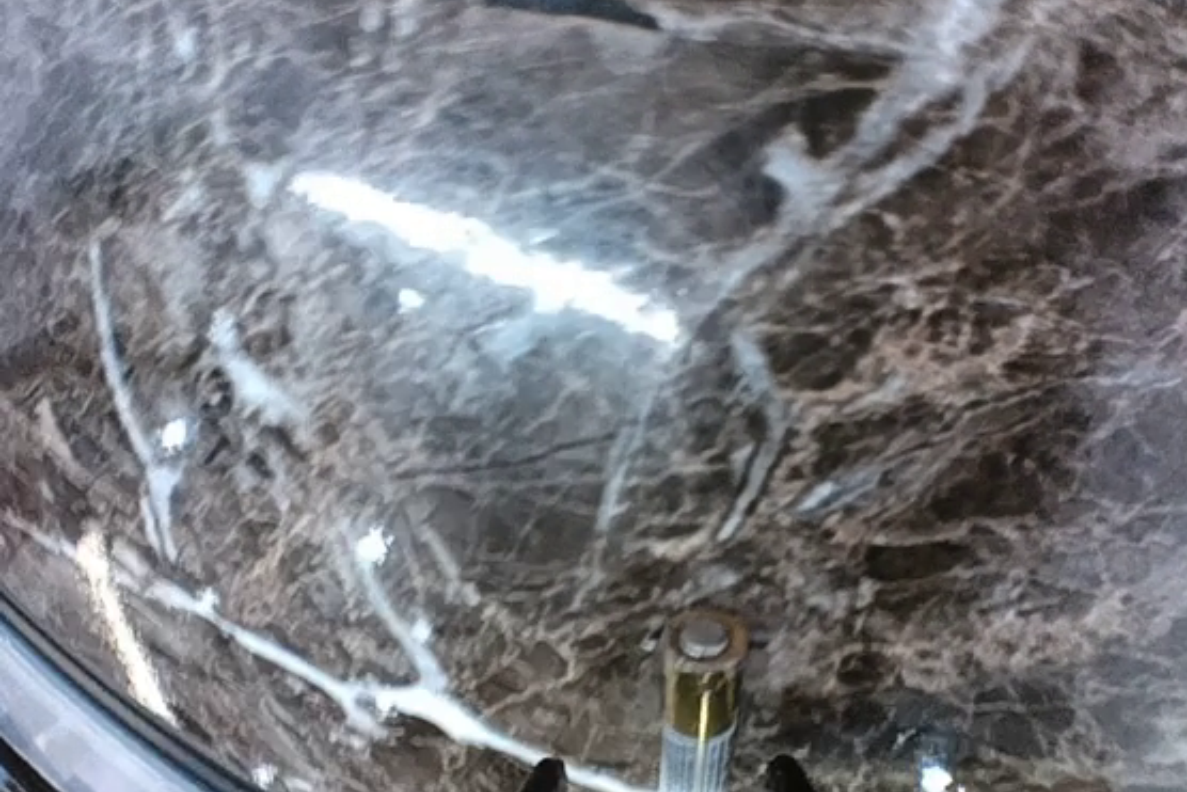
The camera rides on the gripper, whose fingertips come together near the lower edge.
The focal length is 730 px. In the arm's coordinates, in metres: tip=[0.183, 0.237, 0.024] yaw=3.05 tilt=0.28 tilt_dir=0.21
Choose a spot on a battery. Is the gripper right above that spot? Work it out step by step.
Battery: pixel (705, 641)
Going straight down, the gripper lands at: (670, 774)
Gap right in the picture ≈ 0.004 m
Gap up in the picture ≈ 0.025 m
Picture right, in the arm's axes = (cos(yaw), sin(yaw)) = (cos(3.05), sin(3.05)) = (-0.996, 0.091)
Picture up, in the arm's axes = (-sin(yaw), cos(yaw)) = (-0.091, -0.996)
Move = gap right × picture right + gap up × picture up = 0.004 × (-0.996, 0.091) + 0.025 × (-0.091, -0.996) = (-0.006, -0.025) m
Target = tip + move = (0.183, 0.237) + (-0.006, -0.025) = (0.177, 0.212) m
Length of the move = √((-0.006)² + (-0.025)²) = 0.026 m
Lined up (within 0.02 m)? 0.026 ≥ 0.02, so no
